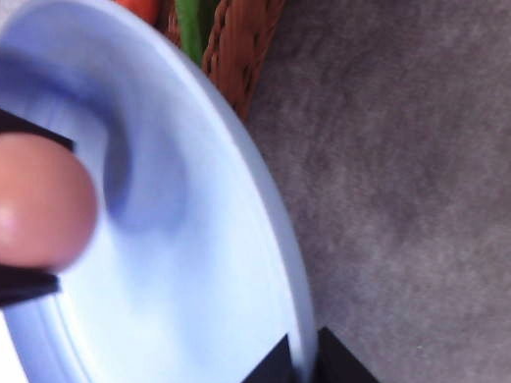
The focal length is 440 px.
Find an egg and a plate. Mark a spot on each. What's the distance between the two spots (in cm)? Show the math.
Egg: pixel (40, 198), depth ≈ 14.8 cm
Plate: pixel (186, 287), depth ≈ 16.4 cm
Difference across the image ≈ 5.4 cm
Depth difference = 16.4 - 14.8 = 1.6 cm
Distance = √(difference across the image² + depth difference²) = √(5.4² + 1.6²) = 5.6 cm
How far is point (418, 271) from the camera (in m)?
0.22
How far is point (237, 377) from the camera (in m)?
0.15
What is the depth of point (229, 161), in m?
0.10
